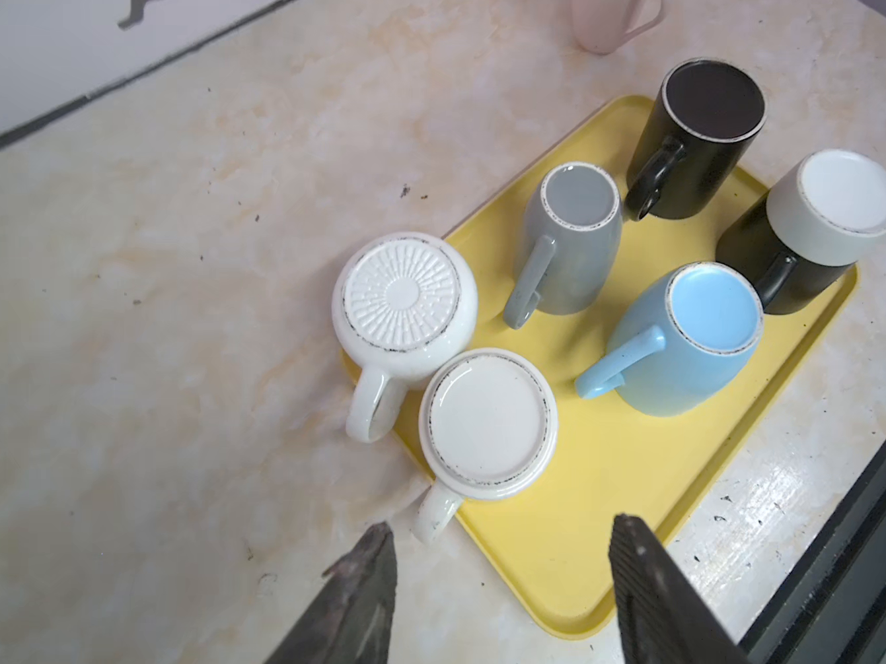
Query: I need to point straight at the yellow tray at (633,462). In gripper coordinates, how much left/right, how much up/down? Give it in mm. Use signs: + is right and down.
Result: 99, 160
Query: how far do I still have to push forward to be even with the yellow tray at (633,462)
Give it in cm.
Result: 17.8
